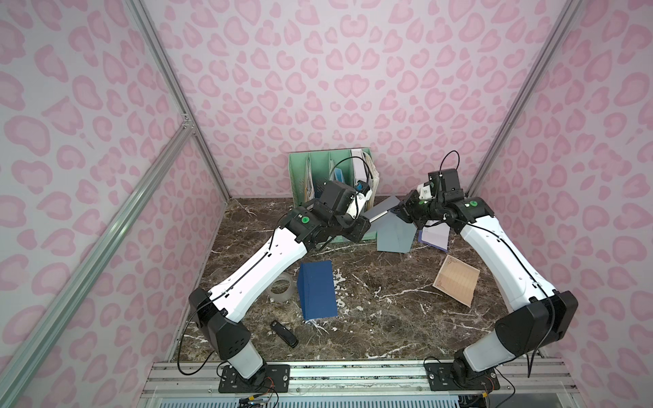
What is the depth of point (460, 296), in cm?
89.3
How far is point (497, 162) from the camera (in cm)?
106.3
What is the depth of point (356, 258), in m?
1.017
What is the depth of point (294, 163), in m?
1.064
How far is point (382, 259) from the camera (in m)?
1.013
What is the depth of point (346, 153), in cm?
102.4
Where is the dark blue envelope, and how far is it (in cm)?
(317, 293), 92.1 cm
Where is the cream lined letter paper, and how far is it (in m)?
(458, 279), 0.955 m
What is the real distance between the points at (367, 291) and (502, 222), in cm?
64.3
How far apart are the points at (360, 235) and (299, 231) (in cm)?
18.9
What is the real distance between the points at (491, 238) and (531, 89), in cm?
69.3
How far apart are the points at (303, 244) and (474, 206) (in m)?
0.372
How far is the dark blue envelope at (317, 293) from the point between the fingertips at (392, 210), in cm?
40.6
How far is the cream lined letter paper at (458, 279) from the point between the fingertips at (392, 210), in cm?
41.5
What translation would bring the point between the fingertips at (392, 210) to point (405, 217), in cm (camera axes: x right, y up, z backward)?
2.1, -2.3, 7.8
